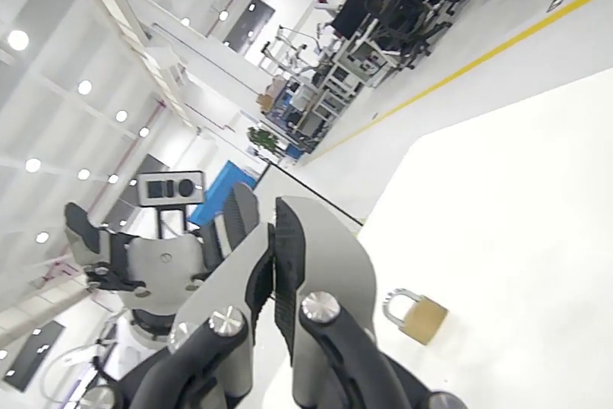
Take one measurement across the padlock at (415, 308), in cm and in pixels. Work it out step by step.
Actual span ≈ 4.3 cm
Endpoints: (401, 332), (423, 295)
Span in pixels = √((423 − 401)² + (332 − 295)²) = 43 px
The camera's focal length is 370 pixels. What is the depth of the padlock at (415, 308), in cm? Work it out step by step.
Distance from the camera = focal length × actual span ÷ span in pixels = 370 × 4.3 ÷ 43 = 37.0 cm
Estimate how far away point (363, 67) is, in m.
5.240
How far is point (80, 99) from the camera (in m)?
5.061
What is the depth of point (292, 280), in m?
0.102
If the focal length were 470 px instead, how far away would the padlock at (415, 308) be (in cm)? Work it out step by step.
Distance from the camera = focal length × actual span ÷ span in pixels = 470 × 4.3 ÷ 43 = 47.0 cm
